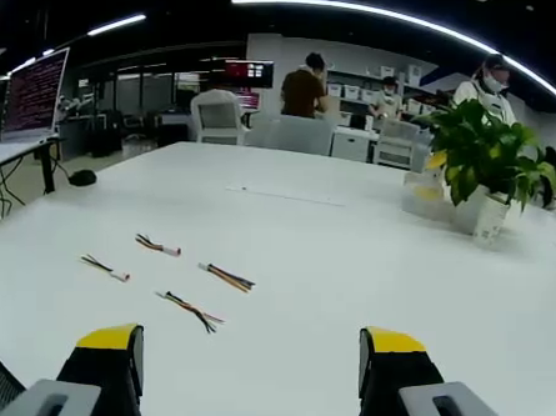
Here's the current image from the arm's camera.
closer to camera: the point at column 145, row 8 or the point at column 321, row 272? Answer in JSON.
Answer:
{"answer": "point at column 321, row 272"}
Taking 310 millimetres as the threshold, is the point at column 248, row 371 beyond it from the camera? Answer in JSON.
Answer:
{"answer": false}
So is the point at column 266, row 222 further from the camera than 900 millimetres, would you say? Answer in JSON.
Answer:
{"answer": false}
